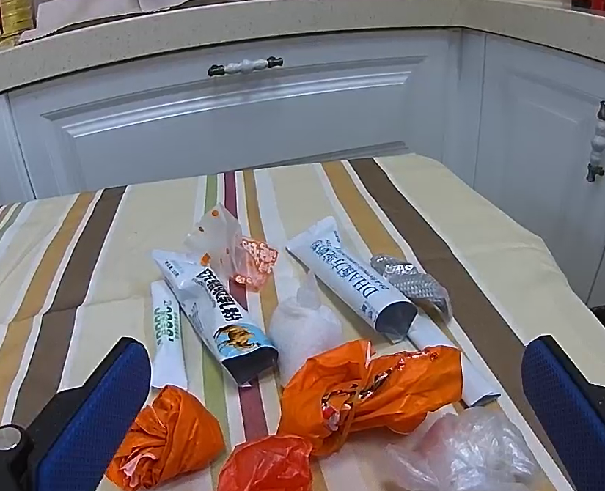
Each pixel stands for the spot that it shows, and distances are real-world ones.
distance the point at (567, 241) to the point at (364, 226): 452 mm.
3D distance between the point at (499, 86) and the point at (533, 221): 246 mm.
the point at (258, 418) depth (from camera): 226 mm.
